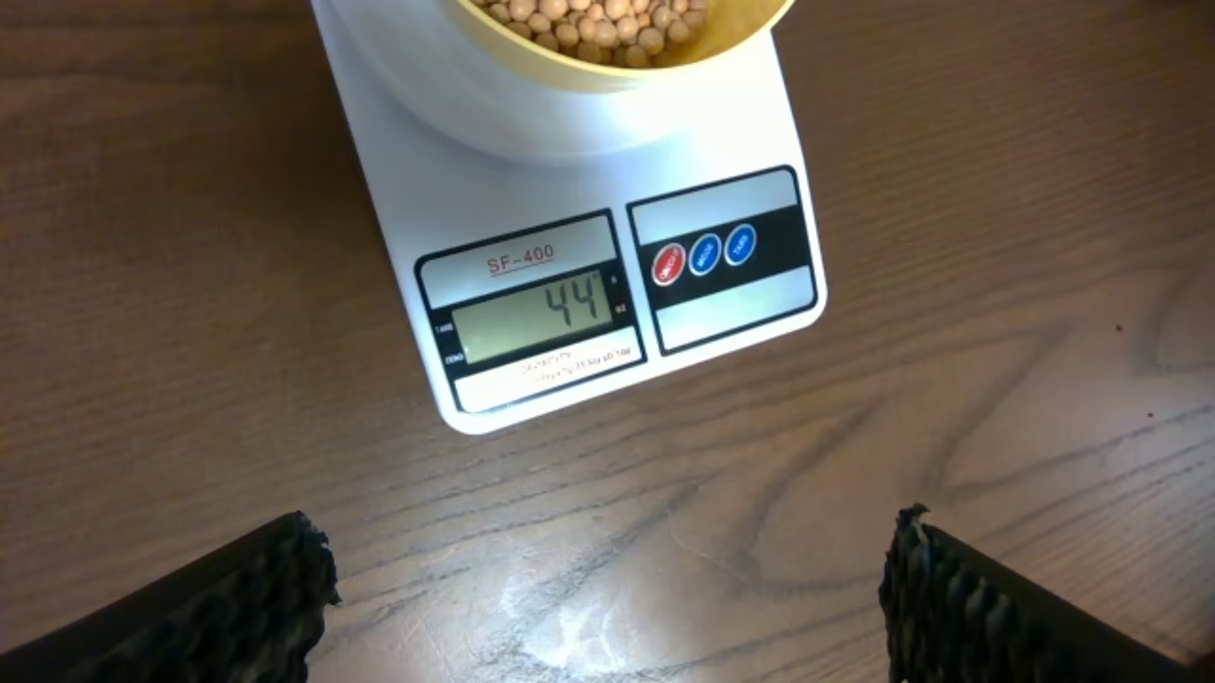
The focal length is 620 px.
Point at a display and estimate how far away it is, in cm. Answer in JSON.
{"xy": [551, 312], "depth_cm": 20.9}
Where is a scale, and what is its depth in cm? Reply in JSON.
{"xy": [597, 217], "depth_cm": 20.9}
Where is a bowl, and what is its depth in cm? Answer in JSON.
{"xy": [576, 76], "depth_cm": 14.9}
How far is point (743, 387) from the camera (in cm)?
24.8
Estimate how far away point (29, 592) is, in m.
0.19
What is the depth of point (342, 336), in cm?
20.9
